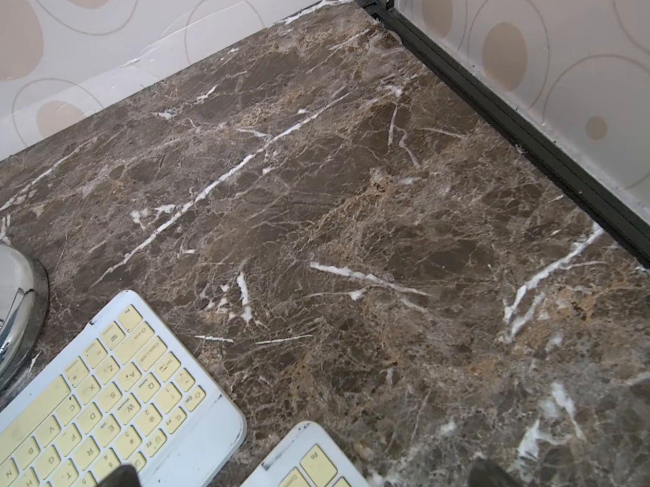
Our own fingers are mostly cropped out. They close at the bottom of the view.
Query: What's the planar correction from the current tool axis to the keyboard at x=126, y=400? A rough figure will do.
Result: 121 millimeters to the left / 81 millimeters down
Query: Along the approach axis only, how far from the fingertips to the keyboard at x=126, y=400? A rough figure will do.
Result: 112 millimeters
